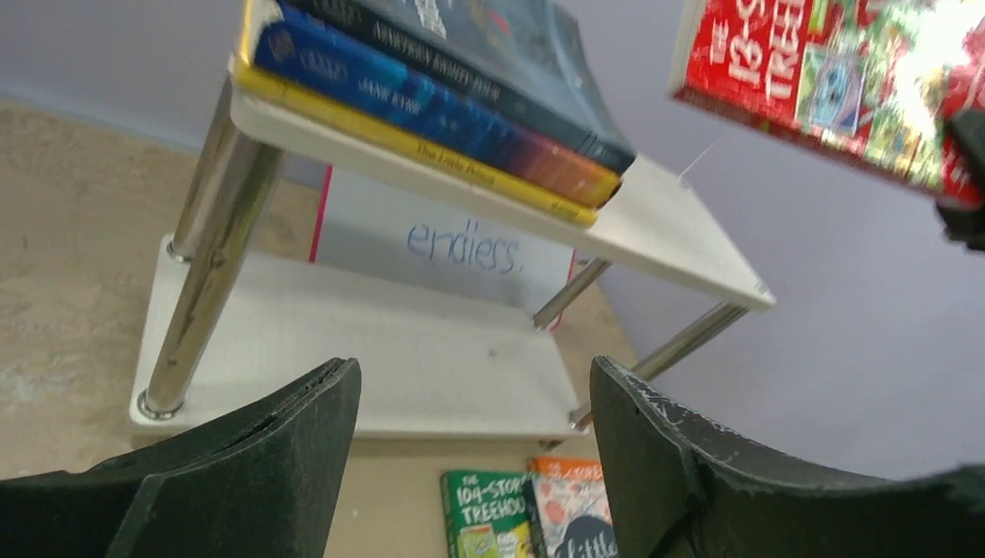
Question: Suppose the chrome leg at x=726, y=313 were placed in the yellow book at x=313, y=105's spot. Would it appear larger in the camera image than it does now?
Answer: yes

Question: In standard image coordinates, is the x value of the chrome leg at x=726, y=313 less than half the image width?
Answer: no

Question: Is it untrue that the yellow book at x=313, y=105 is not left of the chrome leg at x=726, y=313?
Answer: yes

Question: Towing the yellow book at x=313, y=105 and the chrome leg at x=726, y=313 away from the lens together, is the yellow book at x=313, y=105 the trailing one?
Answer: yes

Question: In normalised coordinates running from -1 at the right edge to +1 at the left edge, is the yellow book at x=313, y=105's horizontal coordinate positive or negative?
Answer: positive

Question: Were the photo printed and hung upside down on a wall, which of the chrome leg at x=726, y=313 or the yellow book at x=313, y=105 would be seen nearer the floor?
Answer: the yellow book

